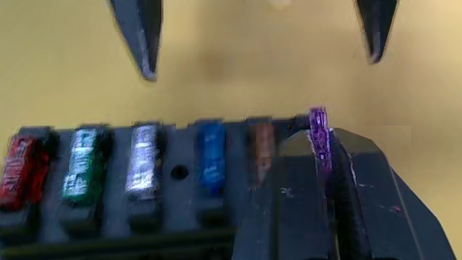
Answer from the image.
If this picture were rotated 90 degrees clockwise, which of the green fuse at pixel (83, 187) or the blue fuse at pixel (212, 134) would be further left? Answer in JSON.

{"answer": "the green fuse"}

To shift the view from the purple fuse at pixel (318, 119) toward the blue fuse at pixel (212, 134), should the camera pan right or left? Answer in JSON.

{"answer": "left"}

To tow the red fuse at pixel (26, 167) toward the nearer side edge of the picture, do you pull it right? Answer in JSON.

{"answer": "no"}

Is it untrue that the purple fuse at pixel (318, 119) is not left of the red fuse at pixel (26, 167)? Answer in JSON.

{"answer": "no"}

